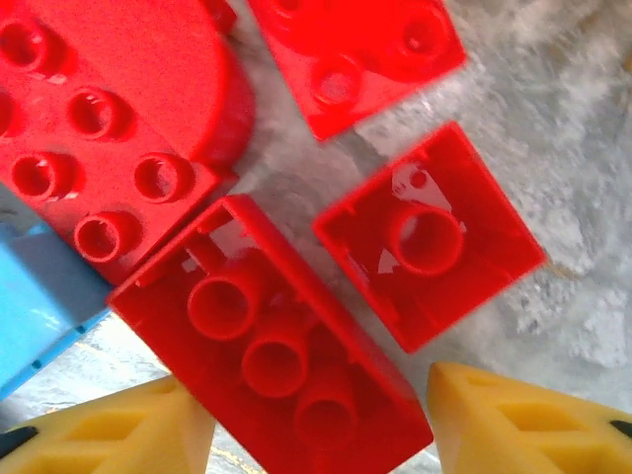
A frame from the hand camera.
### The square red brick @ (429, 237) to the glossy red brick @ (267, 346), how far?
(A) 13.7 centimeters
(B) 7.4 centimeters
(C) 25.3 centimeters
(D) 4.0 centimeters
D

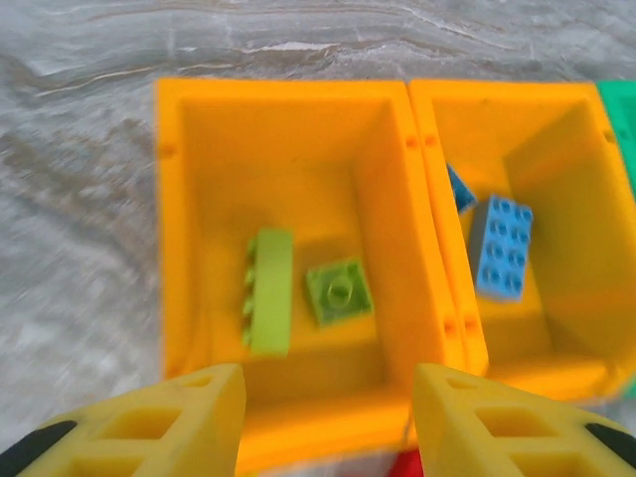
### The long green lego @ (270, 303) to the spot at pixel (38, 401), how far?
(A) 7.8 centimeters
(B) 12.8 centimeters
B

